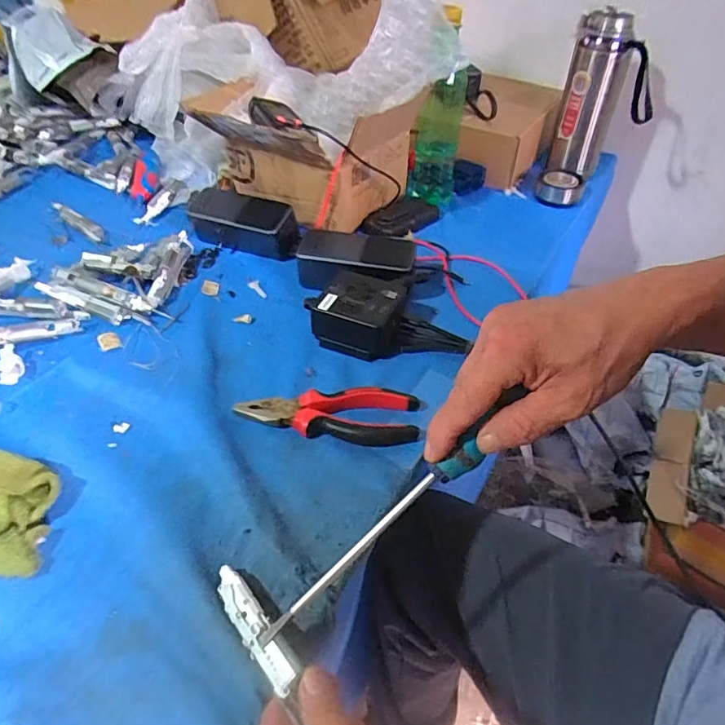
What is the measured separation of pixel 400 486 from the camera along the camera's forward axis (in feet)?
1.356

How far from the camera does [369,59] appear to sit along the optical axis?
0.605 metres

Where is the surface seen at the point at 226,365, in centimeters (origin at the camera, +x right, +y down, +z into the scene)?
(-13.2, 0.3, 51.1)

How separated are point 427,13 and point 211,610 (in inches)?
24.72

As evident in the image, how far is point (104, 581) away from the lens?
1.177 feet

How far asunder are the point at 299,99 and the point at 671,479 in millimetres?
873

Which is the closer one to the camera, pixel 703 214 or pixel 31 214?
pixel 31 214

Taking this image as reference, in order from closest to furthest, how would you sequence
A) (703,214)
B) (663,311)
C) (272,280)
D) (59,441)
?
(663,311) < (59,441) < (272,280) < (703,214)

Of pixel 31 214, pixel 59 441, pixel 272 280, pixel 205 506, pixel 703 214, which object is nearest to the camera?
pixel 205 506

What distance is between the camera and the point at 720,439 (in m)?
0.920

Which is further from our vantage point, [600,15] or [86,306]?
[600,15]

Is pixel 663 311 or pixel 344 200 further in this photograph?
pixel 344 200

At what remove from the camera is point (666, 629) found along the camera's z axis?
421mm

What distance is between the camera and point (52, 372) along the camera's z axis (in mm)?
505

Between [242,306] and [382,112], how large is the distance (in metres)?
0.270

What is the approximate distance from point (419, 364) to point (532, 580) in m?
0.224

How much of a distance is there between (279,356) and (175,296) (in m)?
0.156

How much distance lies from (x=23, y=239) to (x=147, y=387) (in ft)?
1.145

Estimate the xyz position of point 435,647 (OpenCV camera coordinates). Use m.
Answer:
(0.079, 0.301, 0.543)

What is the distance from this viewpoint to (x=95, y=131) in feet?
2.923

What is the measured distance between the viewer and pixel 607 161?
843 mm

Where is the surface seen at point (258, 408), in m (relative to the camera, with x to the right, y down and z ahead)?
(-0.090, 0.040, 0.457)

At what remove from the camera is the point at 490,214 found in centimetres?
73.8
